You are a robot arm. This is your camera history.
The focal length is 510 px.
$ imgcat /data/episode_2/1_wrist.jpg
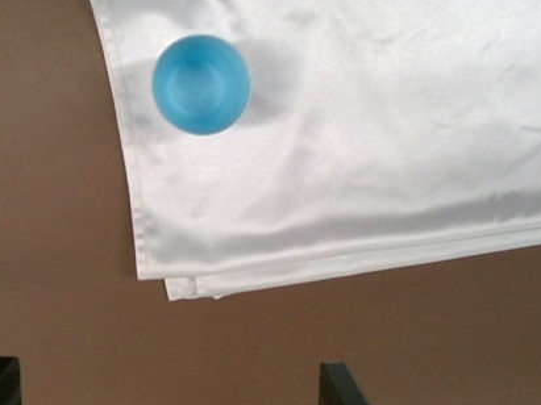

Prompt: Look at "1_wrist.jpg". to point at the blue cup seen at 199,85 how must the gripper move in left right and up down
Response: Right: 7 millimeters / up: 121 millimeters.

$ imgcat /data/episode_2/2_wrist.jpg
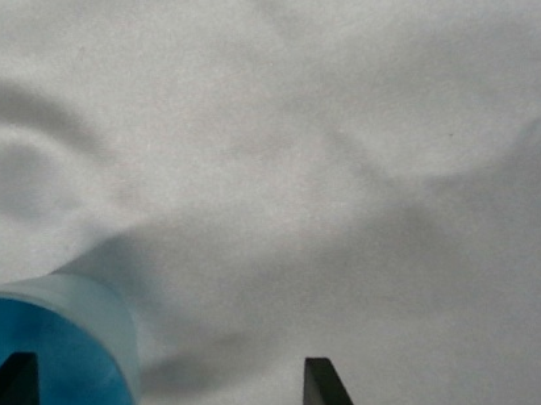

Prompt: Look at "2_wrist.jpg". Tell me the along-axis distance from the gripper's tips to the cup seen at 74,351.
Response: Roughly 50 millimeters.

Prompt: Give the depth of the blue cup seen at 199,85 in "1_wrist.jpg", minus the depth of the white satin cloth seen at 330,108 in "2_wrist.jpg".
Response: 175 millimeters.

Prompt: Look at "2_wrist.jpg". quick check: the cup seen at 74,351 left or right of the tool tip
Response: Left.

